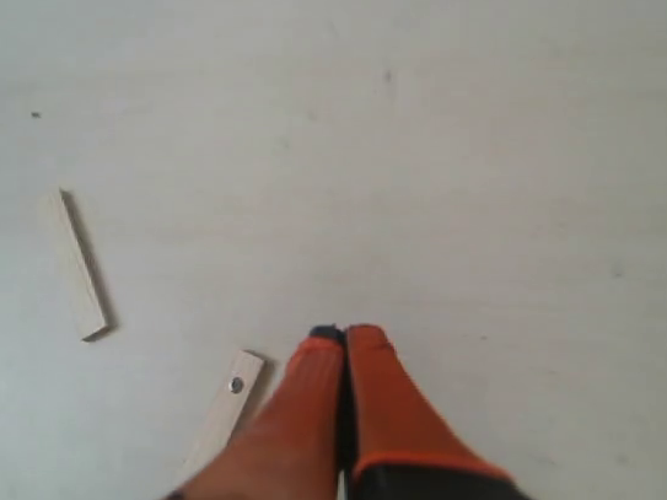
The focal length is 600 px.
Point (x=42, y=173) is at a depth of four hundred sixteen millimetres.
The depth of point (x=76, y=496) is three hundred forty-one millimetres.
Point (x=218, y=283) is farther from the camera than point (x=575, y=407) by sixty-three millimetres.
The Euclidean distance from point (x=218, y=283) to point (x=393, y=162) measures one hundred twenty-seven millimetres.
